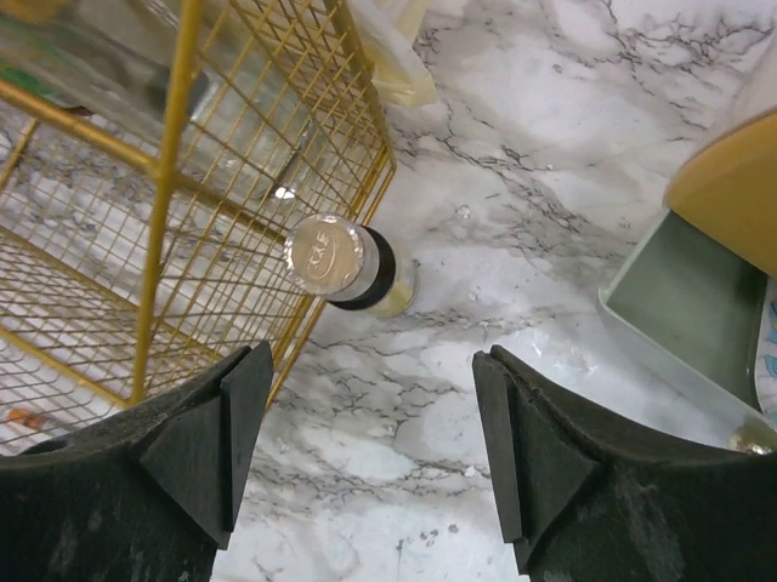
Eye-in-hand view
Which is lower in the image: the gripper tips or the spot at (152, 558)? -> The spot at (152, 558).
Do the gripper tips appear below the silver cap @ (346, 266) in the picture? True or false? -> True.
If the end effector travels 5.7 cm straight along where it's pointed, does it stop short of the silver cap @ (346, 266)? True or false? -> False.
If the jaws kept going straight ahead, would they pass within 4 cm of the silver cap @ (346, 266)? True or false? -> True.
